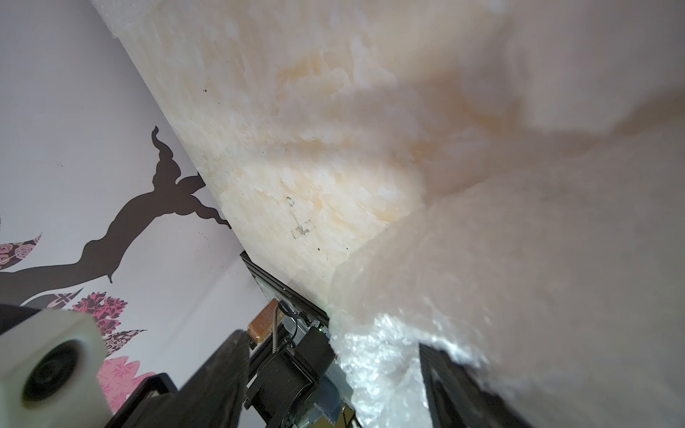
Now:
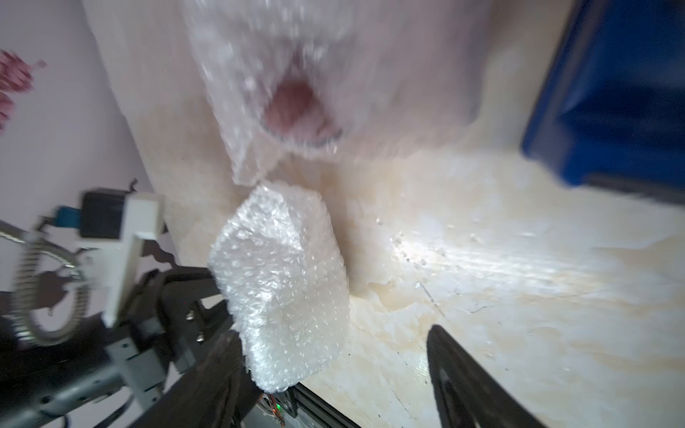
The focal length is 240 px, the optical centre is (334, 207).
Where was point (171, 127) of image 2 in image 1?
[180, 41]
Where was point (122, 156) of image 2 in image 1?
[135, 99]
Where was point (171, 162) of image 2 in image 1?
[192, 97]
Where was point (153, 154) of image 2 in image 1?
[168, 90]
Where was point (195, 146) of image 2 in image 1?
[221, 64]
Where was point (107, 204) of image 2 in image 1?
moved
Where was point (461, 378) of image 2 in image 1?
on the gripper
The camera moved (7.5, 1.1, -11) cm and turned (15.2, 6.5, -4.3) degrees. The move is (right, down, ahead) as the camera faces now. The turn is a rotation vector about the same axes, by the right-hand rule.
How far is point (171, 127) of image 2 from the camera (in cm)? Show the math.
In image 1: (180, 41)
Lens distortion: small, but non-square pixels can throw off triangulation
Estimated depth ≈ 37.3 cm
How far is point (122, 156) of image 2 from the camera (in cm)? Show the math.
In image 1: (135, 99)
Lens distortion: small, but non-square pixels can throw off triangulation
Estimated depth ≈ 53.0 cm
